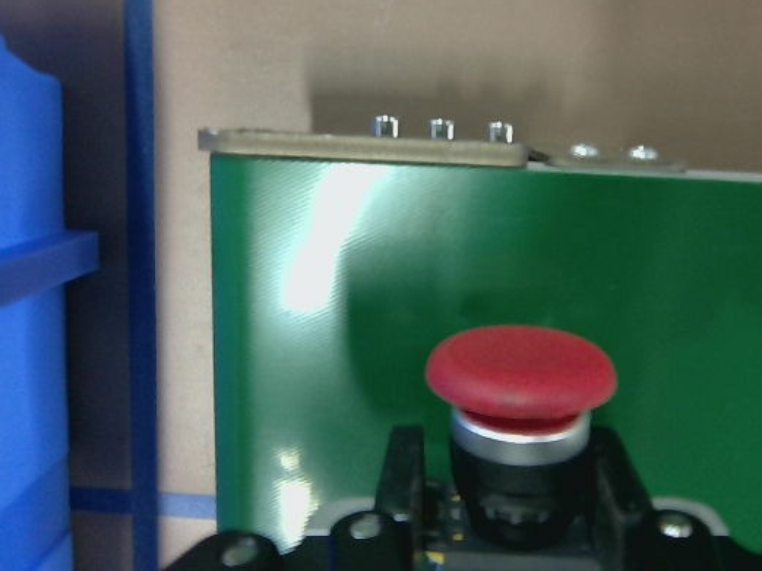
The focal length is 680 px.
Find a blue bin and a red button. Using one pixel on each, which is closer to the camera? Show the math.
Blue bin: pixel (35, 255), depth ~ 20.4 cm
Red button: pixel (506, 372), depth ~ 14.0 cm
Compare the depths: 14.0 < 20.4
Answer: red button
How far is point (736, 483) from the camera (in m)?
0.180
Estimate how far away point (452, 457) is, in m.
0.149
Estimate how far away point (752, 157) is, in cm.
23.3
